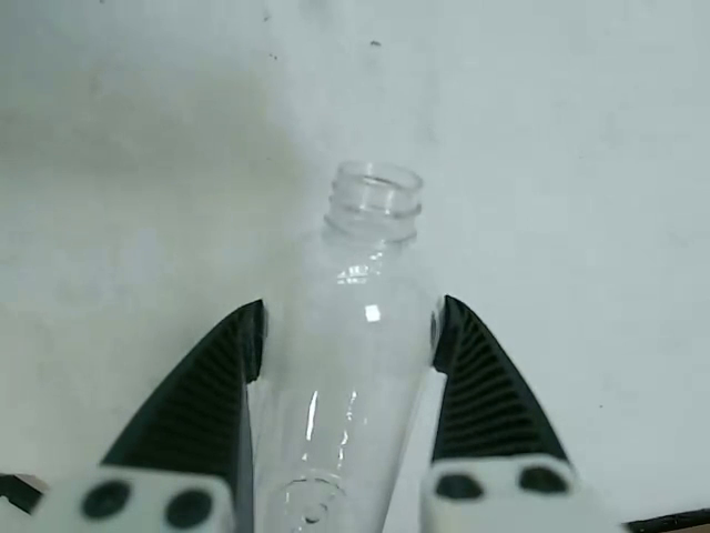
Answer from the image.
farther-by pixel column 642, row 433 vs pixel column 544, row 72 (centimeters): 5.8
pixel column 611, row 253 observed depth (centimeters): 18.3
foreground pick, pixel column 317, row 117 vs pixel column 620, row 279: pixel column 317, row 117
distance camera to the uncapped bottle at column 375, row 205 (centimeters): 16.8
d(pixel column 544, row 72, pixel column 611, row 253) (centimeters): 7.0
